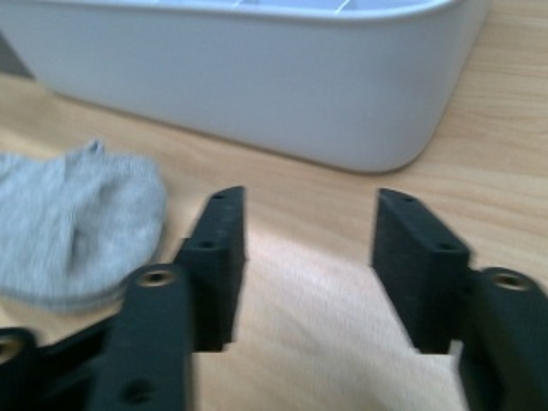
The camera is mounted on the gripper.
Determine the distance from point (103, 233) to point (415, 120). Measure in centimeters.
14.0cm
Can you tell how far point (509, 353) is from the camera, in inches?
2.1in
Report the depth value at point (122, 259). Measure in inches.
6.1in
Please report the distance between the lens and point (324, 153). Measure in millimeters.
179mm
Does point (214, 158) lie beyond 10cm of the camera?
Yes
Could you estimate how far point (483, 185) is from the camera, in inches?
6.5in
